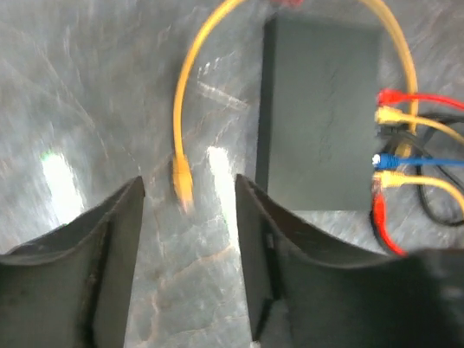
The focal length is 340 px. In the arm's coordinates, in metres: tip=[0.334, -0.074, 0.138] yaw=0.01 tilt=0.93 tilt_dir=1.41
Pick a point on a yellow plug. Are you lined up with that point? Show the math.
Yellow plug: at (182, 172)
Going straight down, the gripper lands at: (154, 169)
Error right in the image ~ 0.022 m
Error up in the image ~ -0.003 m
Image right, in the arm's axes = (cos(yaw), sin(yaw)) = (cos(0.01), sin(0.01)) = (1.000, 0.010)
Image up, in the arm's axes = (-sin(yaw), cos(yaw)) = (-0.010, 1.000)
Move = error right * image right + error up * image up = 0.022 * (1.000, 0.010) + (-0.003) * (-0.010, 1.000) = (0.022, -0.003) m
New position = tip + move = (0.334, -0.074) + (0.022, -0.003) = (0.356, -0.077) m
Length of the move = sqrt(0.022**2 + (-0.003)**2) = 0.022 m
Lined up (within 0.02 m)? 0.022 >= 0.02, so no
